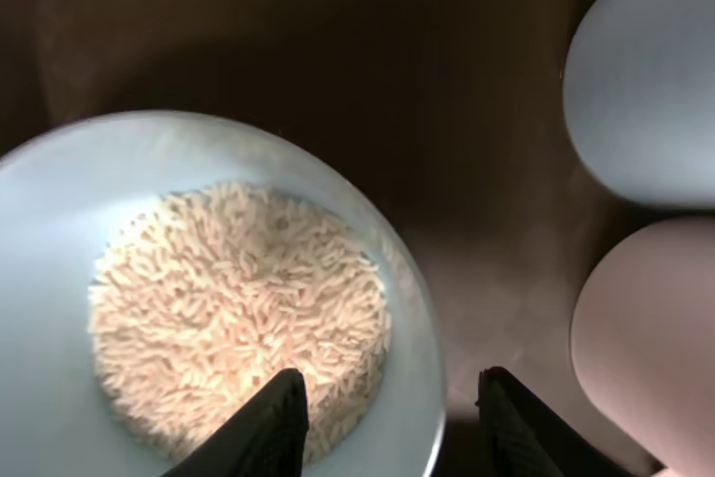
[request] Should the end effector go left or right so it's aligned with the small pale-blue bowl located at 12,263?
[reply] left
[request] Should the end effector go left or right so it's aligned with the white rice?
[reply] left
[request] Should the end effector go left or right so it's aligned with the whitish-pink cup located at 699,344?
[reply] right
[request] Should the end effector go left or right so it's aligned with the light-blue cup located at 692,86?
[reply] right
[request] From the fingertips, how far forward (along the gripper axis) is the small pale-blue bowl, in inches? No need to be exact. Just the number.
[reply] 1
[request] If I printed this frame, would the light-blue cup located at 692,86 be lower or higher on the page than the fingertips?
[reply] higher
